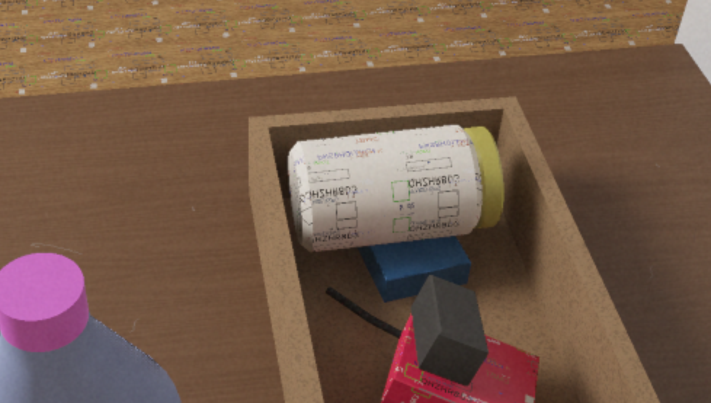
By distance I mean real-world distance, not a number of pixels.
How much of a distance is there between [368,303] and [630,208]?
229mm

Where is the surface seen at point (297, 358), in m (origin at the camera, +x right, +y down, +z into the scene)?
(-0.034, 0.091, 0.639)

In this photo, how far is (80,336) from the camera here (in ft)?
1.193

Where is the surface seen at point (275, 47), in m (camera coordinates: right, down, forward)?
(-0.187, -0.361, 2.576)

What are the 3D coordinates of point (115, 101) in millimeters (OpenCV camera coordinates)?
(-202, -85, 919)

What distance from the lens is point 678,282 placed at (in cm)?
80.6

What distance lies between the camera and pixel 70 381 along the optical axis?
0.366m

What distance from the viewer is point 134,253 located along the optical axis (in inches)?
31.23

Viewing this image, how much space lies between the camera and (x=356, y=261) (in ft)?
2.617

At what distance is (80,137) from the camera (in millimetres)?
883

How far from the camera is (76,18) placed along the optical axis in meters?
2.620

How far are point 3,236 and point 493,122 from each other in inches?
14.65

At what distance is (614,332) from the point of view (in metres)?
0.669

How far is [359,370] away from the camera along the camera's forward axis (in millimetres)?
727
